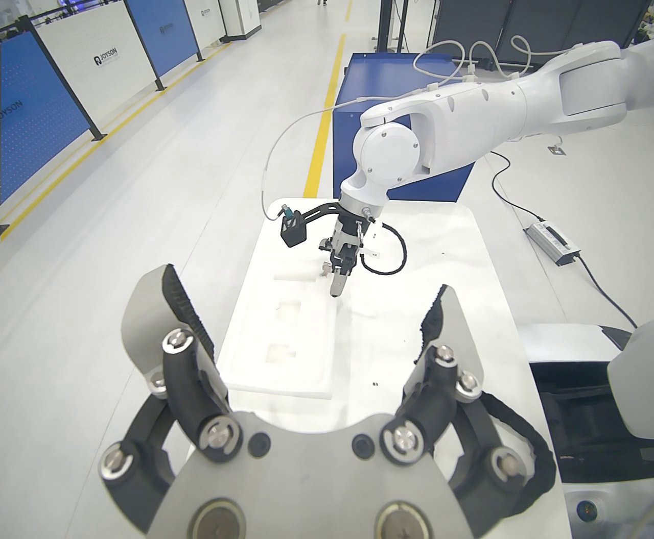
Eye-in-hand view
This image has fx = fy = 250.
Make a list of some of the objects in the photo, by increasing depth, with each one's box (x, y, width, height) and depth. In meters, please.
1. white foam tray: [218, 235, 119, 164]; 0.466 m
2. blue barrier panel: [332, 53, 142, 149]; 0.836 m
3. silver power adapter: [525, 220, 55, 46]; 1.248 m
4. white barrier panel: [37, 2, 118, 119]; 2.422 m
5. blue barrier panel: [128, 0, 69, 76]; 3.244 m
6. white barrier panel: [184, 0, 42, 50]; 4.055 m

